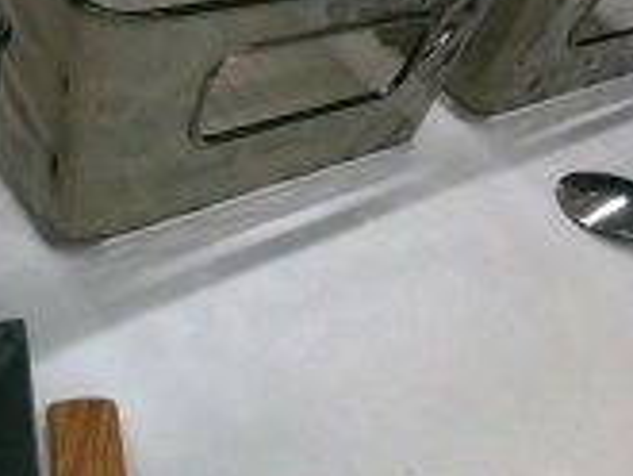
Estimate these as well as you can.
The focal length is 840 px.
> From this vantage point, how far off is the spot at pixel 443,385? Round it. Spell it out.
twenty-four centimetres
> How far back from the lens is the spot at pixel 408,470? Round it. Spell it out.
twenty-two centimetres
> What's the distance to the spot at pixel 304,474 from the camera position? Round it. Spell it out.
twenty centimetres
> the depth at the spot at pixel 278,232? Round it. Spell it out.
twenty-six centimetres
> Looking at this photo, what's the depth of the spot at pixel 70,408? Round it. Spell it out.
eighteen centimetres
> Check: the spot at pixel 44,21 nearer than 10 centimetres to camera?
nope
> Tell me if the spot at pixel 301,474 is beyond 10 centimetres from the camera.
yep
